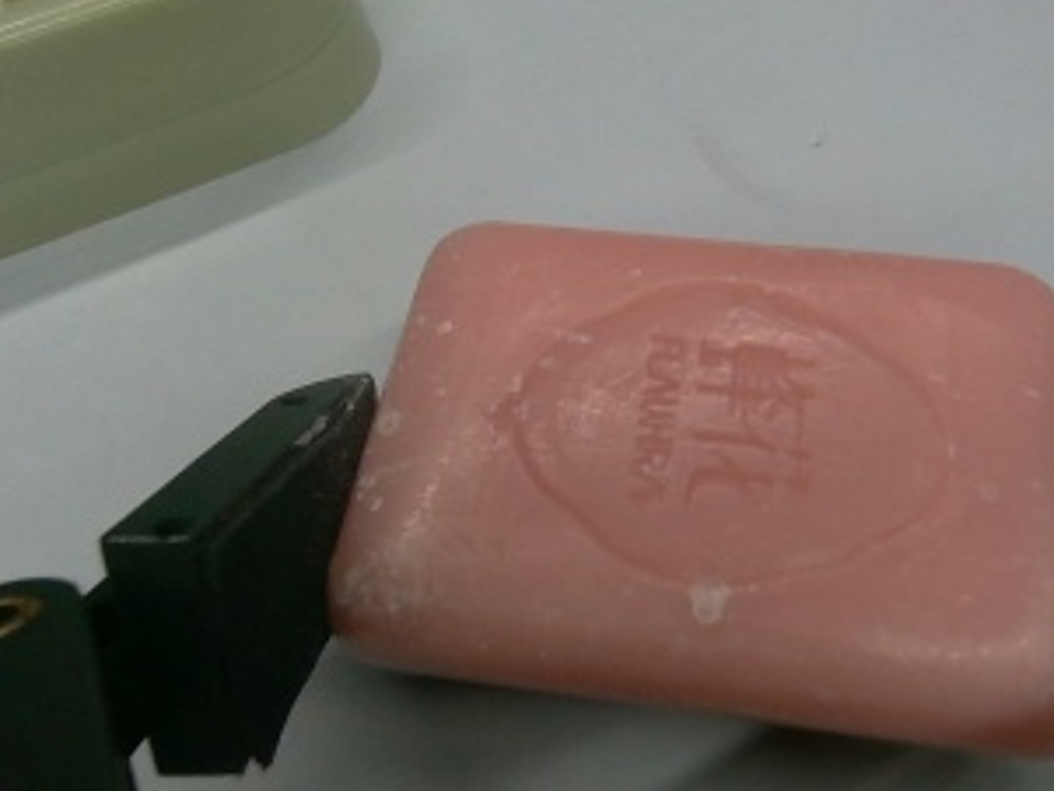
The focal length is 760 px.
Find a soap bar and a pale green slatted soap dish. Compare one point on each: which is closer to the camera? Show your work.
Soap bar: pixel (723, 495), depth ≈ 7.1 cm
Pale green slatted soap dish: pixel (103, 75), depth ≈ 11.2 cm
Comparison: 7.1 < 11.2
Answer: soap bar
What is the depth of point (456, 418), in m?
0.08
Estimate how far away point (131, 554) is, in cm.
5.9
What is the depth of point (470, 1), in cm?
15.3
